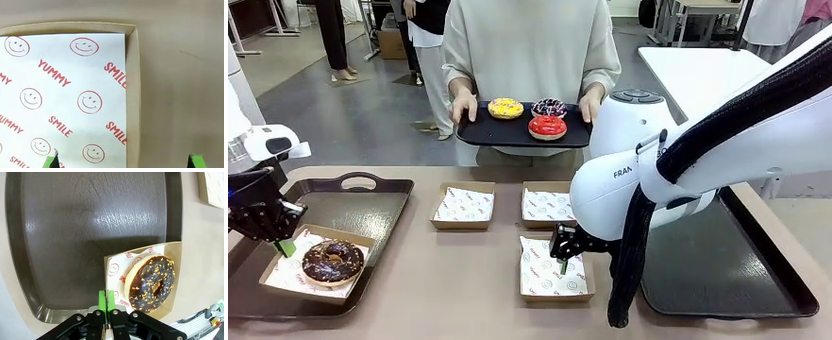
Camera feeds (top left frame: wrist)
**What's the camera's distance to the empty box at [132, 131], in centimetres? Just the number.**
16.2

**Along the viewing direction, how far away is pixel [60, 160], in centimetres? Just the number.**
18.0

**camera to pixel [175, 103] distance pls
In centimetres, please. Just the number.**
15.2

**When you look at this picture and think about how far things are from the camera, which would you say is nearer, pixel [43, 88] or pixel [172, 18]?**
pixel [172, 18]

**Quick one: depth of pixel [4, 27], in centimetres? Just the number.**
15.4

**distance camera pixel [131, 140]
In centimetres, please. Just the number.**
16.4

